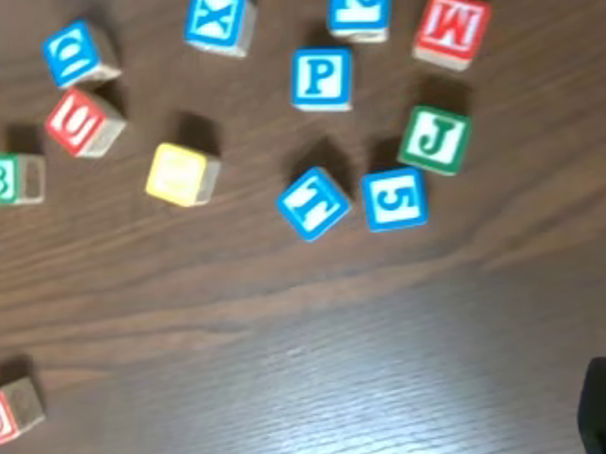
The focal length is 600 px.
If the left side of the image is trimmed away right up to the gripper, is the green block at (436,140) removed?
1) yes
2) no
2) no
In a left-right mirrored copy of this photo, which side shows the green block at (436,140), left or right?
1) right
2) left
2) left
